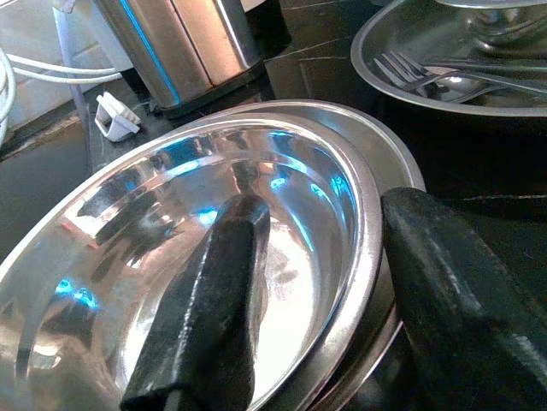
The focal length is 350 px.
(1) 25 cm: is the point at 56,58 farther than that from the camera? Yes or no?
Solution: Yes.
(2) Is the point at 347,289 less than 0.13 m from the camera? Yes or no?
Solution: Yes.
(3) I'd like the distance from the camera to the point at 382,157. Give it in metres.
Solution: 0.121 m.
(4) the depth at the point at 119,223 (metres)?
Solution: 0.170 m.
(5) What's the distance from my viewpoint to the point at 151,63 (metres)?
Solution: 0.280 m.
